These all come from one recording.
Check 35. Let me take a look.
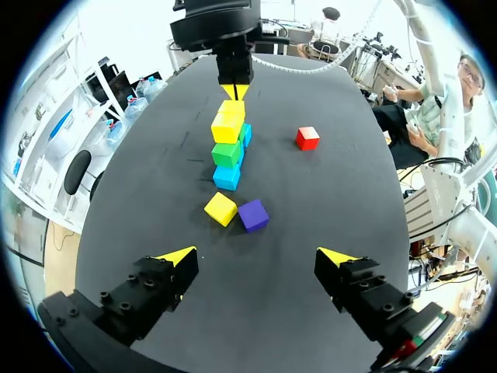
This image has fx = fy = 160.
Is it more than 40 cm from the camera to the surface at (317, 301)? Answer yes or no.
no

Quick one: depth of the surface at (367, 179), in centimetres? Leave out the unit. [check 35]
25.4

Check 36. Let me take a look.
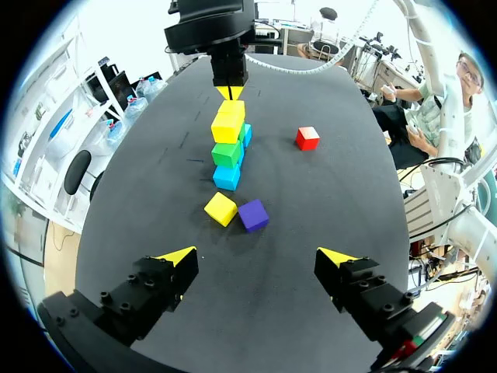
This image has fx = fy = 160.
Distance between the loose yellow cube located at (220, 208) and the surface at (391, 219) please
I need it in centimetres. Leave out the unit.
28.9

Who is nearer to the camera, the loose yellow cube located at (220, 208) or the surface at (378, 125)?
loose yellow cube located at (220, 208)

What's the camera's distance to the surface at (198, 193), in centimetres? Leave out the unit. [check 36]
24.5

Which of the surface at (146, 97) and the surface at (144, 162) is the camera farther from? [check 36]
surface at (146, 97)

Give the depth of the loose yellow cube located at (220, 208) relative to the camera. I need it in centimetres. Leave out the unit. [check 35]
20.4

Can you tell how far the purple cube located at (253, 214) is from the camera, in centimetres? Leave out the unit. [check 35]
20.0

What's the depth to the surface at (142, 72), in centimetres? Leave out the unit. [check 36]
138.6

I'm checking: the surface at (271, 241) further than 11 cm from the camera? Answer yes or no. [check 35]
yes

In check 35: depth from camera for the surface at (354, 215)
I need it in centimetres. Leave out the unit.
22.4

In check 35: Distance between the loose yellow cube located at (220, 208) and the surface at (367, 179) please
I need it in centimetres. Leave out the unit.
26.2

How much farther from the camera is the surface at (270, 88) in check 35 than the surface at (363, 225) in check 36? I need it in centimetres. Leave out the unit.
16.6

